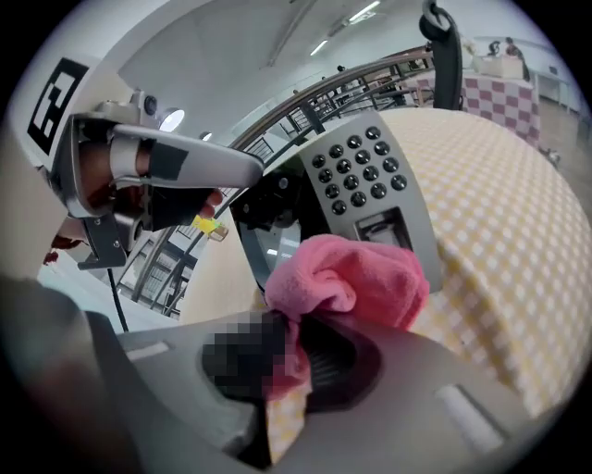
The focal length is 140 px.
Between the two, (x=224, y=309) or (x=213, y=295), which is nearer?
(x=224, y=309)

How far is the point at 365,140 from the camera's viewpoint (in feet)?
0.221

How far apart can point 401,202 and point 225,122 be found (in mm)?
6854

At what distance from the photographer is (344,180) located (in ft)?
0.255

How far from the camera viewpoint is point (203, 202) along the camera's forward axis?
0.405 feet

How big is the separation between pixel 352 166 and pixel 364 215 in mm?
30

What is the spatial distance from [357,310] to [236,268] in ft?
0.950

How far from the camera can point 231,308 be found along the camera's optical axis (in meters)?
0.238

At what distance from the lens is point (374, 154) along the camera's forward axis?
0.067 m

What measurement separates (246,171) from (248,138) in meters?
0.859

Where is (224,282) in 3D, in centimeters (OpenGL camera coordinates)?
(-17.7, -11.6, -31.0)

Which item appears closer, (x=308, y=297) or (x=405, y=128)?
(x=308, y=297)

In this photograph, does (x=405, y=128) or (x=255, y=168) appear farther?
(x=405, y=128)

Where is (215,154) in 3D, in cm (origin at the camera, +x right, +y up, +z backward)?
(-5.4, 5.4, -7.8)

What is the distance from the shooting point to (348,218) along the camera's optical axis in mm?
80

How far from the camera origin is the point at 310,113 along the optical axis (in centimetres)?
75.8

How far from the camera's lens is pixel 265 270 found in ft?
0.439
